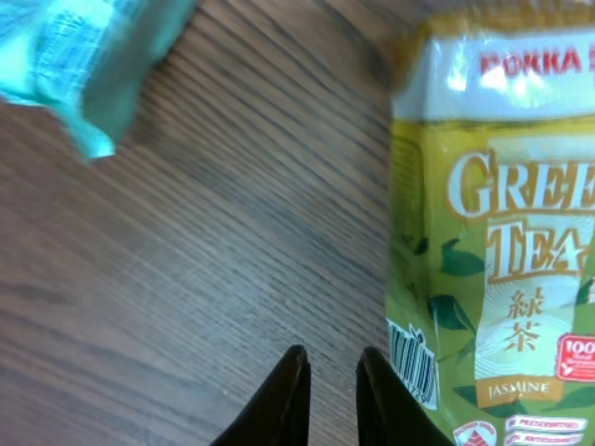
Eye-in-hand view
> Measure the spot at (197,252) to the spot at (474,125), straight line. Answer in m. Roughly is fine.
0.12 meters.
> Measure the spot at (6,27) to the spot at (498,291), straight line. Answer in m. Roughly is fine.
0.15 meters.
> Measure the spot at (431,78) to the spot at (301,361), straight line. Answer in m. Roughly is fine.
0.07 meters.
